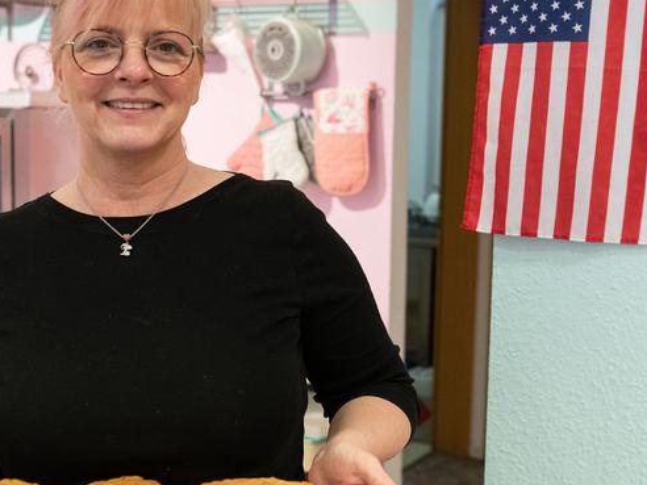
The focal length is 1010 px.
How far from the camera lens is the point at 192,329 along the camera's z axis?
1.25 m

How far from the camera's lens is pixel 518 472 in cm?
199

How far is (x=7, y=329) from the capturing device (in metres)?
1.28

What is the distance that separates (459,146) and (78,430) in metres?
3.54

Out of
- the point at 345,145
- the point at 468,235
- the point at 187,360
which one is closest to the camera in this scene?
the point at 187,360

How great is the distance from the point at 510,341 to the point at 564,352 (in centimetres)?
11

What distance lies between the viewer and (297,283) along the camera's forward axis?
1322 millimetres

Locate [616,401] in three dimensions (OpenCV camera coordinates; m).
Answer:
(0.54, 0.29, 1.87)

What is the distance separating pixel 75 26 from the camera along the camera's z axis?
1.25m

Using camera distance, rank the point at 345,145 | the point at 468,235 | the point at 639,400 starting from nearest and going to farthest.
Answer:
1. the point at 639,400
2. the point at 345,145
3. the point at 468,235

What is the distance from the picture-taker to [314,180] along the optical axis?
139 inches

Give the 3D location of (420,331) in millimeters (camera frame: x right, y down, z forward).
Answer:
(500, 463, 5253)

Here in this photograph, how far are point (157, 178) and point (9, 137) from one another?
2354mm

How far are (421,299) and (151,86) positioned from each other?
4023 mm

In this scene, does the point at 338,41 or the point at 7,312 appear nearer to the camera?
the point at 7,312

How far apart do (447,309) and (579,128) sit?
2.95 meters

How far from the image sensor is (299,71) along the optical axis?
3379 mm

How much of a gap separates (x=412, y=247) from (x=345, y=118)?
1.92 m

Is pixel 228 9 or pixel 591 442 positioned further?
pixel 228 9

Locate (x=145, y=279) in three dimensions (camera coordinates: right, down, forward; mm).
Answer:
(-221, 46, 1263)

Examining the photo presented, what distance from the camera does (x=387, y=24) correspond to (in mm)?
3366

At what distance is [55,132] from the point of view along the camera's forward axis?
143 inches

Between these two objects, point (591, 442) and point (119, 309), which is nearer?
point (119, 309)
